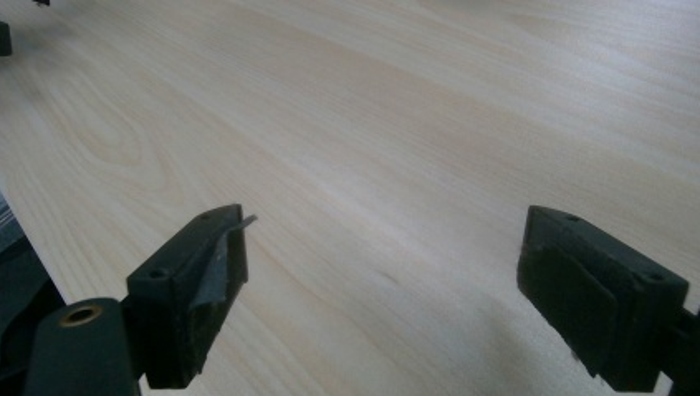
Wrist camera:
the point at (x=242, y=63) distance from lens: 22.6 cm
greater camera distance (the point at (x=146, y=110), the point at (x=654, y=106)): The point at (x=146, y=110)
depth to the point at (x=551, y=140): 15.7 cm
estimated depth of the point at (x=353, y=158): 17.1 cm
